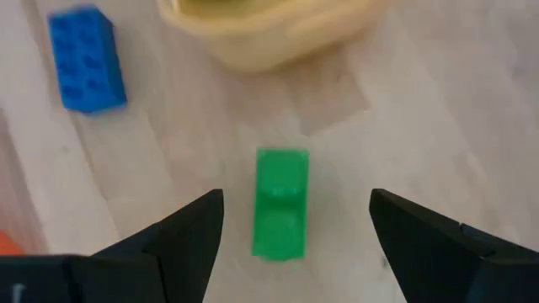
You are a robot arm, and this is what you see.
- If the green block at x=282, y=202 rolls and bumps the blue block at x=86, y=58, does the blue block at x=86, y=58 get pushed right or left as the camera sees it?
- left
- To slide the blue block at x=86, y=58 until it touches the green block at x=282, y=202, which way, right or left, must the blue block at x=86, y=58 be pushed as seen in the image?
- right
